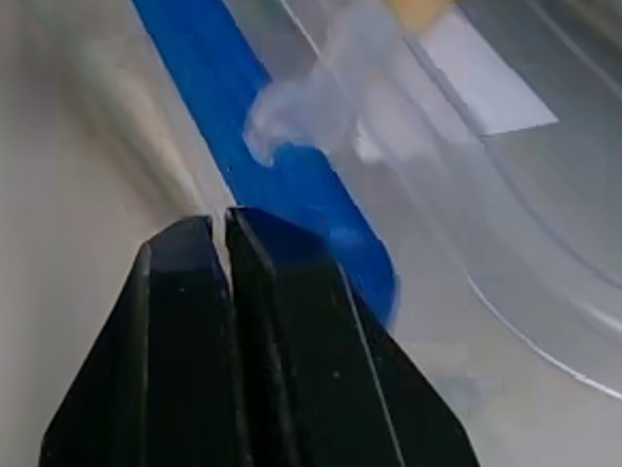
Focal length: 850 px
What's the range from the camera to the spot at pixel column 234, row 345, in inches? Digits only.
2.7

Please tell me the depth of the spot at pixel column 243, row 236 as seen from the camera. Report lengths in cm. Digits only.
8.4

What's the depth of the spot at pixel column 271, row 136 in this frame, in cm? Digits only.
10.3

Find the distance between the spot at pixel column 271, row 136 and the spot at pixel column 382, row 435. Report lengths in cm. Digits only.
4.8

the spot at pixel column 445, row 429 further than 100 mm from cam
No

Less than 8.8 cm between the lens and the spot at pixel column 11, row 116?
No

